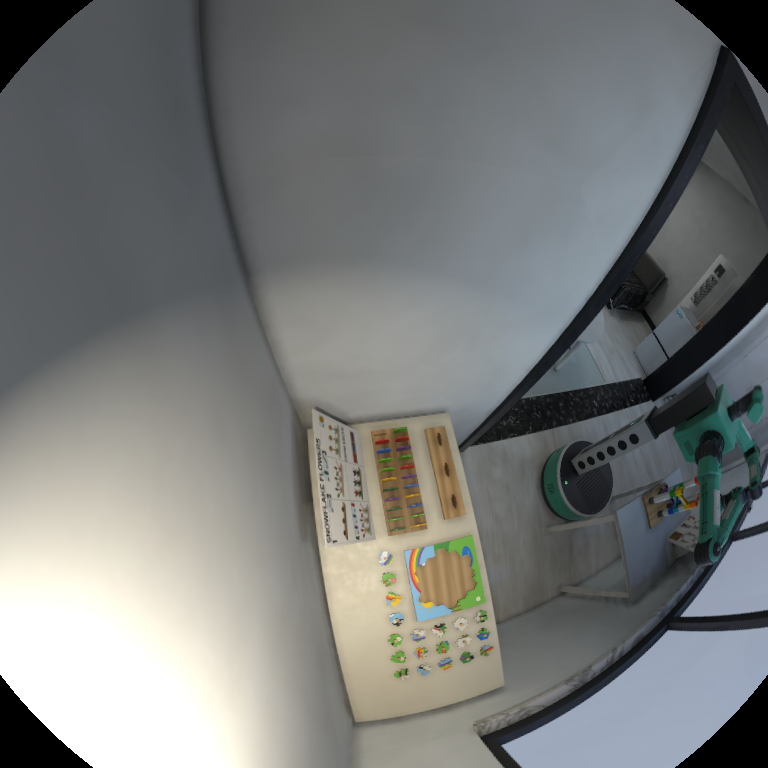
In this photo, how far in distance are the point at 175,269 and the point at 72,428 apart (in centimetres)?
19.5

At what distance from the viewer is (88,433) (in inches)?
4.23

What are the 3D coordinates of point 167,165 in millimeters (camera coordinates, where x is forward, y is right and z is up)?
(168, -211, 213)

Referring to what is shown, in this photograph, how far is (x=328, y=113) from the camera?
0.26m

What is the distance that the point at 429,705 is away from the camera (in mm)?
588

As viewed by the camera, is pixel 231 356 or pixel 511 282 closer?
pixel 231 356

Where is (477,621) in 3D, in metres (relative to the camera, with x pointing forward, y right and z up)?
(0.780, 0.345, -0.877)

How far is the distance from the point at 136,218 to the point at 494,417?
1.47 meters

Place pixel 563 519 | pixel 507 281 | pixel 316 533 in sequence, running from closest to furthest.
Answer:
1. pixel 507 281
2. pixel 316 533
3. pixel 563 519

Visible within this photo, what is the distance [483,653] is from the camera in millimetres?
707

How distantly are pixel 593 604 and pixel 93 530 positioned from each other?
2072 mm

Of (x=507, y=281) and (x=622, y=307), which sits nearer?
(x=507, y=281)

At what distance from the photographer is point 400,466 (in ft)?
3.49

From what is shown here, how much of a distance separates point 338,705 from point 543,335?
53.66 inches

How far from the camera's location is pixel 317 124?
273mm

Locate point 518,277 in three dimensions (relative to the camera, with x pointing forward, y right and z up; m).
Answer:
(0.594, 0.313, 0.248)

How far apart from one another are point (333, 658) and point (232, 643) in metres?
0.82

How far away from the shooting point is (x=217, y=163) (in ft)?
0.93

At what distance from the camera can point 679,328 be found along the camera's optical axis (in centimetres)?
193.6

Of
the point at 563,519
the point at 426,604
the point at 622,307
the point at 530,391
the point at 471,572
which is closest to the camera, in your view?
the point at 426,604

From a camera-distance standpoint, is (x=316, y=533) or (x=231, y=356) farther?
(x=316, y=533)

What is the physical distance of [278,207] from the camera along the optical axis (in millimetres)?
377

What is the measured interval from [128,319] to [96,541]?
6.17 inches
